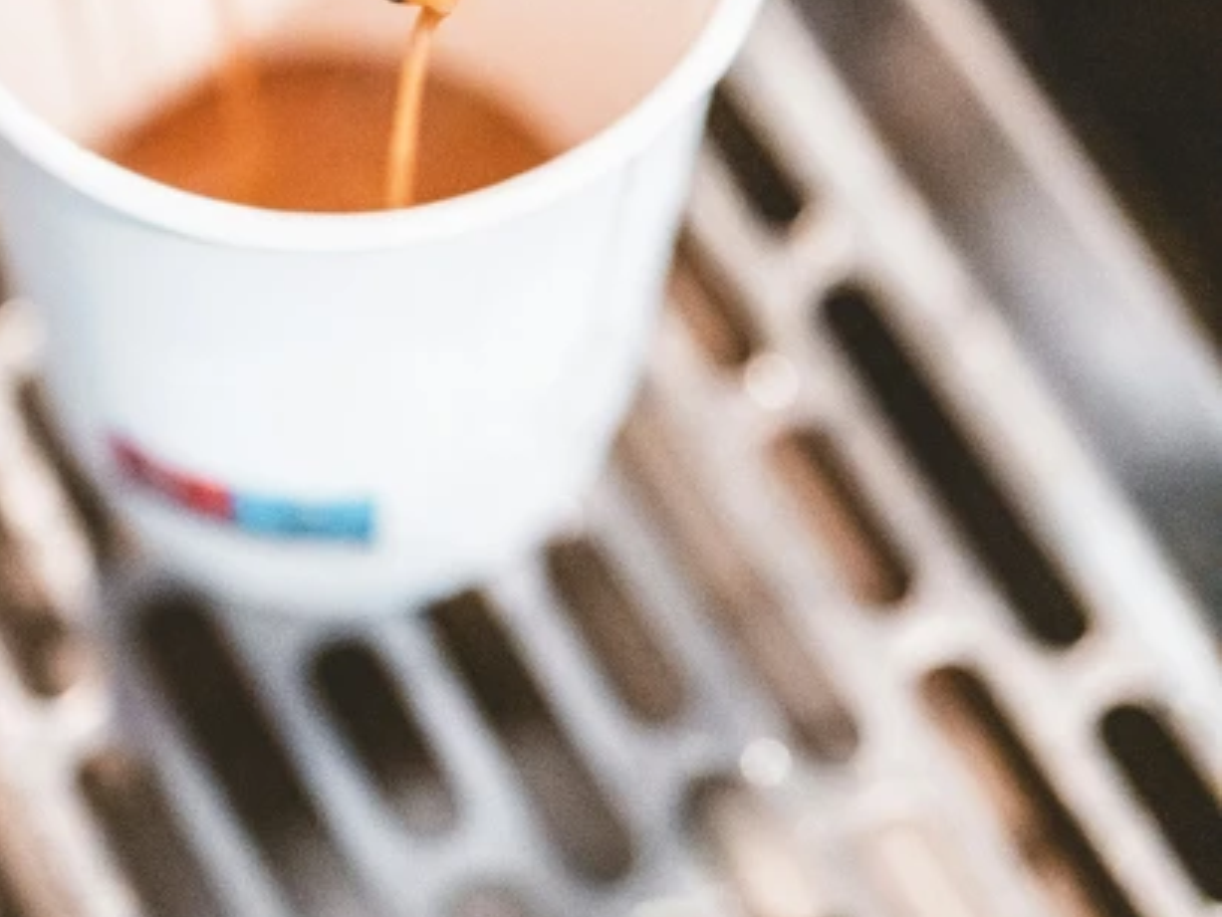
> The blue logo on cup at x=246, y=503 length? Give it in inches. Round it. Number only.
1
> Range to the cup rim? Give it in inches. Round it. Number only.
11
